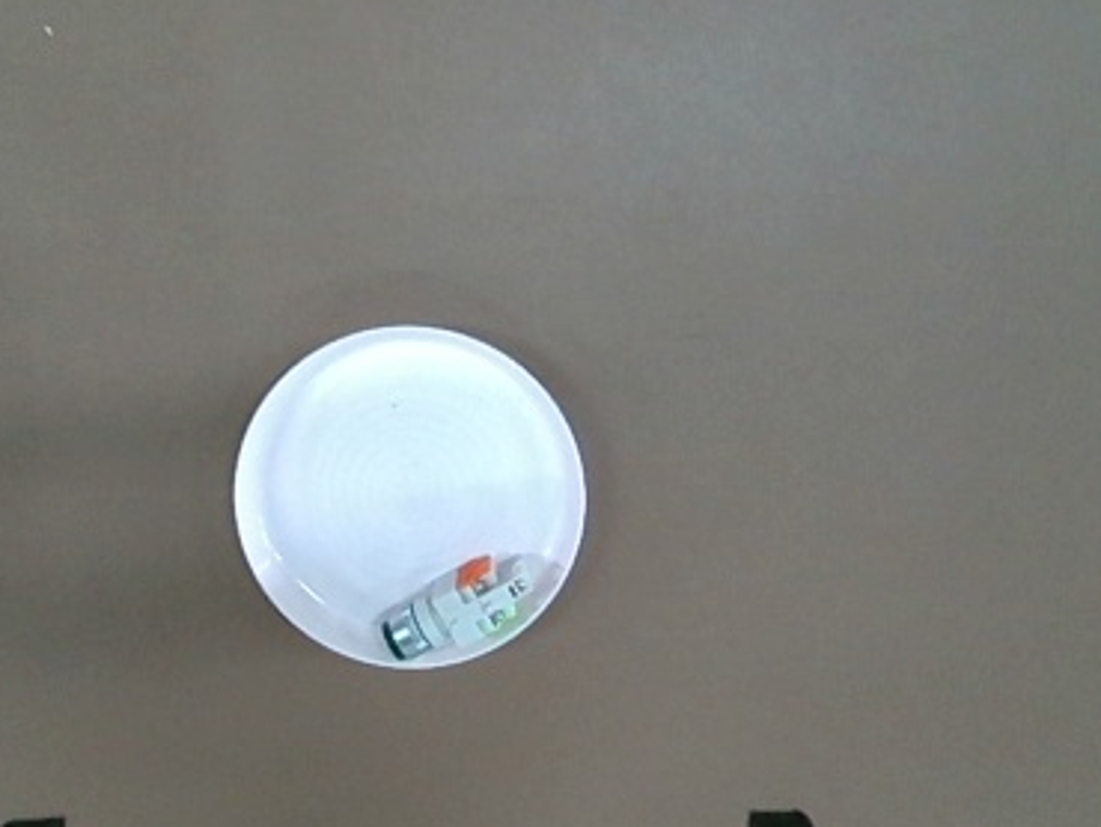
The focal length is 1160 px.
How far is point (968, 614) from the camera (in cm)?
63.2
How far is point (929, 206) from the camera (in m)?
0.596
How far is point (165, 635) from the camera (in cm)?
64.2
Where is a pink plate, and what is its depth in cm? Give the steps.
Pixel: (412, 492)
Edge pixels: (233, 498), (584, 498)
Span in the image = 584 - 233 = 351 px
Real span: about 18.6 cm
Distance = focal length * real span / span in the image = 1160 * 18.6 / 351 = 61.5 cm
